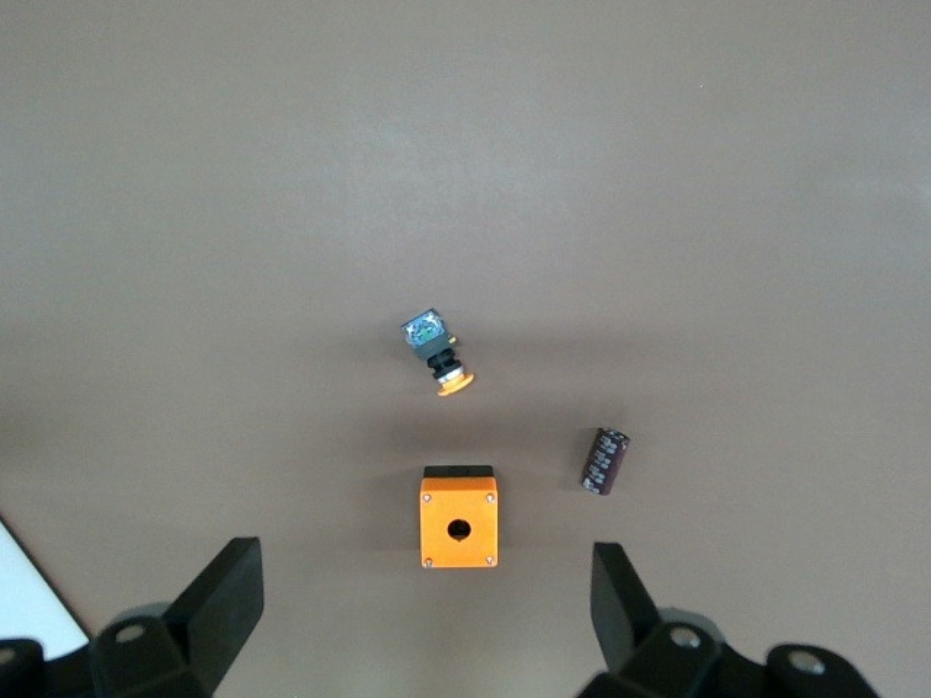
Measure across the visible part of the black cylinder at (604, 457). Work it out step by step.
Real span ≈ 6.7 cm
Opposite edges: (592, 492), (615, 430)
Apparent span = √((615 - 592)² + (492 - 430)²) = 66 px
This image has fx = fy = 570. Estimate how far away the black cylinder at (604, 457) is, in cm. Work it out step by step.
Depth = focal length × real span / apparent span = 570 × 6.7 / 66 = 57.9 cm
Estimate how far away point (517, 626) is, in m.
0.614
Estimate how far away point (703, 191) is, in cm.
53.1
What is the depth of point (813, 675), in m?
0.092
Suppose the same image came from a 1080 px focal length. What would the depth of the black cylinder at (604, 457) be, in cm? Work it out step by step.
Depth = focal length × real span / apparent span = 1080 × 6.7 / 66 = 109.6 cm
